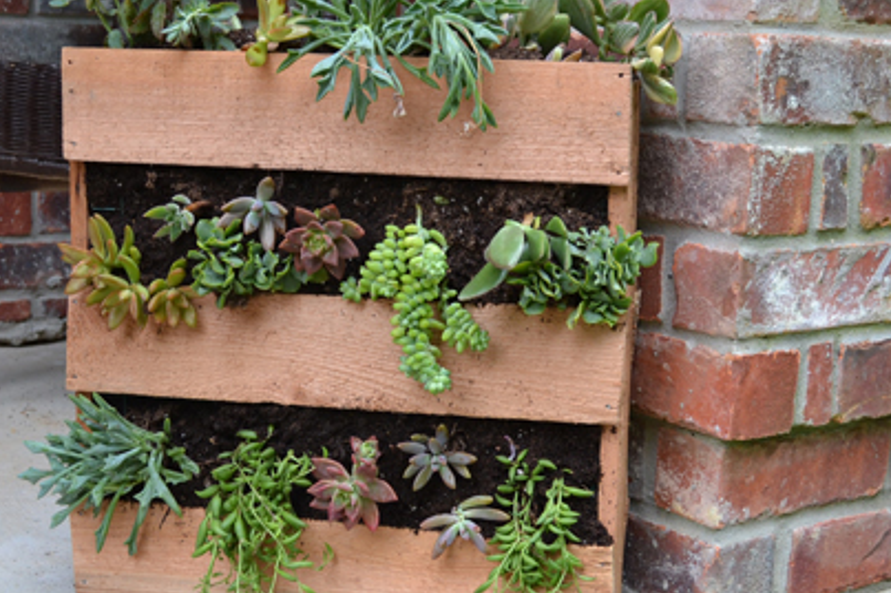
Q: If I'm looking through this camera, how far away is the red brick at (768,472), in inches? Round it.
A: That's 61 in.
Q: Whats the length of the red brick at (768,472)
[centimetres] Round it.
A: It comes to about 18 cm.
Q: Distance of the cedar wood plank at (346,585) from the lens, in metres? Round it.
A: That's 1.54 m.
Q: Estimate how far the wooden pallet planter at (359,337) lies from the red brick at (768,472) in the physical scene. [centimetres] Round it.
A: Straight line: 34 cm.
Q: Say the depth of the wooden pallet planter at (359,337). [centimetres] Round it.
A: Depth: 151 cm.
